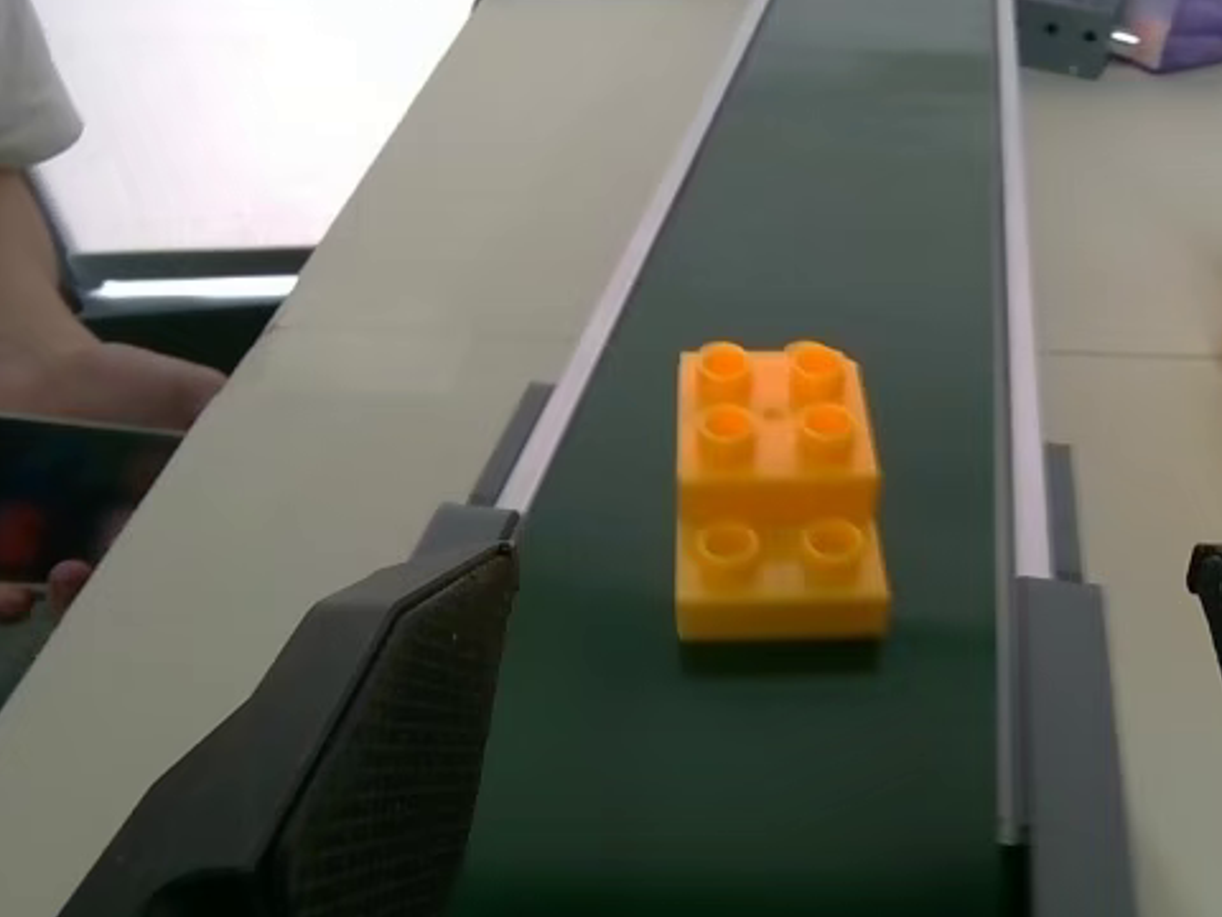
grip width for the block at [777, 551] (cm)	3.0
